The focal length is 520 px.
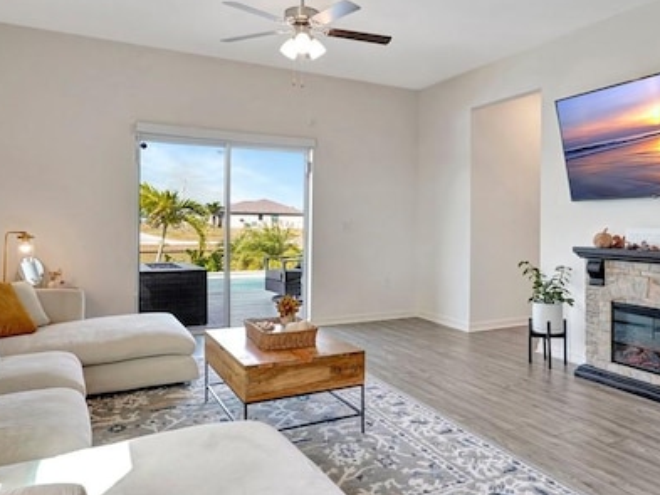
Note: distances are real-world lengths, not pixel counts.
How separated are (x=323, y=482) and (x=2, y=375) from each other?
2114 mm

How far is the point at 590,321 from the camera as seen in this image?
4213 millimetres

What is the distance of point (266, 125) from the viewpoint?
620 centimetres

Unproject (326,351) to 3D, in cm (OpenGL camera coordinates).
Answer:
(-1, -62, -311)

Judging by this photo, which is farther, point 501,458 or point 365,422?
point 365,422

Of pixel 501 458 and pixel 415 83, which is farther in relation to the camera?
pixel 415 83

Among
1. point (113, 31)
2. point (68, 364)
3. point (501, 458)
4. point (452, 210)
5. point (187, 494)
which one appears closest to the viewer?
point (187, 494)

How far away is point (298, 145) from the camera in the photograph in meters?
6.32

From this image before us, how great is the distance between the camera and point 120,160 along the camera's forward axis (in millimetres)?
5615

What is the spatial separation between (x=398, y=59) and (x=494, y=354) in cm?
329

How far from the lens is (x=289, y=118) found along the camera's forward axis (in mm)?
6306

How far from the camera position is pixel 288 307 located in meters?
3.55

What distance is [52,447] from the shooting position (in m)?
2.19

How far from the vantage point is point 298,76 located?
20.7ft

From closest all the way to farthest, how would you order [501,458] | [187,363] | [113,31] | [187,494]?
[187,494], [501,458], [187,363], [113,31]

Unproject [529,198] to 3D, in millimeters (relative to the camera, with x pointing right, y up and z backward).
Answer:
(2568, 624, -6462)

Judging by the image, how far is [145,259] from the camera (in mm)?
5799

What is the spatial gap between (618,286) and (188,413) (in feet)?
11.1

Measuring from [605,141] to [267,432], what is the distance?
142 inches

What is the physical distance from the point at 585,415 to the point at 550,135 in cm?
270

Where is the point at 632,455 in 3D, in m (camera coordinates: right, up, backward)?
(1.67, -1.15, -2.71)

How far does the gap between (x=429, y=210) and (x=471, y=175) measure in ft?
3.06

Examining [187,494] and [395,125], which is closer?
[187,494]
